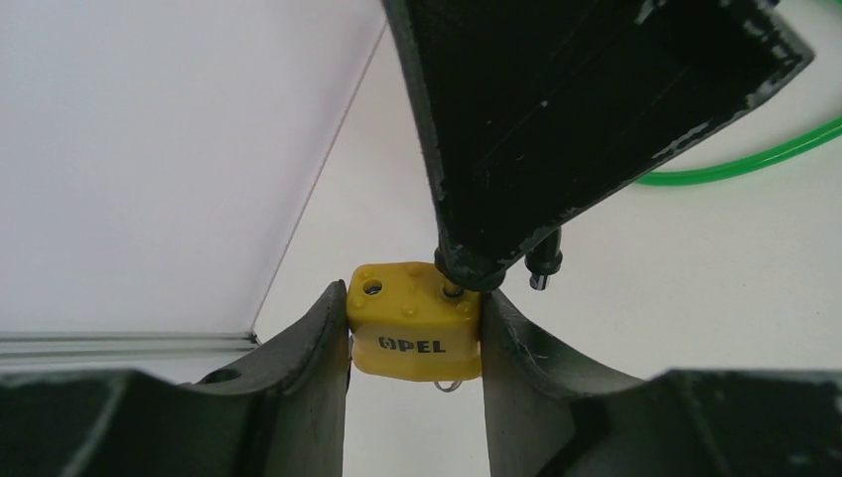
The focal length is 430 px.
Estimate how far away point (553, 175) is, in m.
0.091
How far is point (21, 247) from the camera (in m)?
0.531
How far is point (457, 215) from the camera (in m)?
0.101
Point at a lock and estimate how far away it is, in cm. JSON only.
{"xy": [413, 323], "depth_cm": 13.4}
